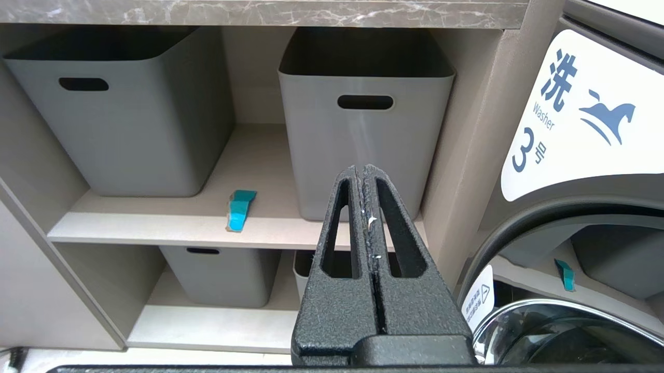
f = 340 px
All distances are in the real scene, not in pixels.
measured distance the spot at [117, 151] to the spot at [166, 70]	19.3 centimetres.
lens-to-spot at [117, 151] distance	62.5 centimetres.
the spot at [126, 140] depth (from camera)	60.9 centimetres.
the spot at [368, 99] z-depth	50.6 centimetres.
nearest pick (the spot at [99, 182], the spot at [166, 70])	The spot at [166, 70].
depth of the spot at [304, 230]	64.8 centimetres.
the spot at [86, 143] depth	61.5 centimetres.
